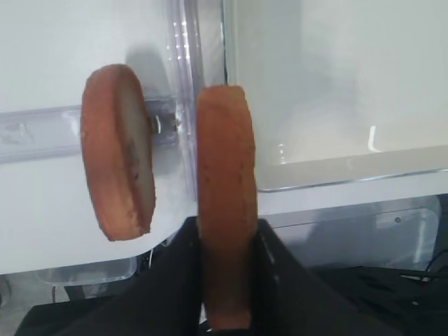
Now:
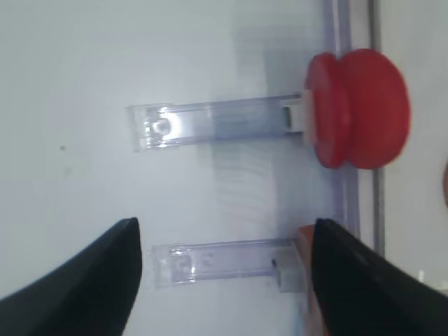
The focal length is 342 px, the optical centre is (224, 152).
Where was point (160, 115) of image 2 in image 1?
out of view
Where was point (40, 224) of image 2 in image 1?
out of view
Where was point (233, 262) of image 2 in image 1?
[46, 136]
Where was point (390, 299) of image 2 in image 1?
on the gripper
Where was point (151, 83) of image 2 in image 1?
out of view
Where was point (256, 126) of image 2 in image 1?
out of view
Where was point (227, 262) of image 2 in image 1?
[39, 136]
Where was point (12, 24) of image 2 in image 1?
out of view
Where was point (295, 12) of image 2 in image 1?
out of view
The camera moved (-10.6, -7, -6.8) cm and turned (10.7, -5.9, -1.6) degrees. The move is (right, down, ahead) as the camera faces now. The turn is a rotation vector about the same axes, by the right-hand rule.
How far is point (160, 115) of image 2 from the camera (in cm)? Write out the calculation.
Match in image 1: out of view, so can't triangulate
Estimated depth ≈ 29.1 cm
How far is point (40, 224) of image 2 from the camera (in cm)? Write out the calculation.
Match in image 1: out of view, so can't triangulate
Estimated depth ≈ 31.0 cm
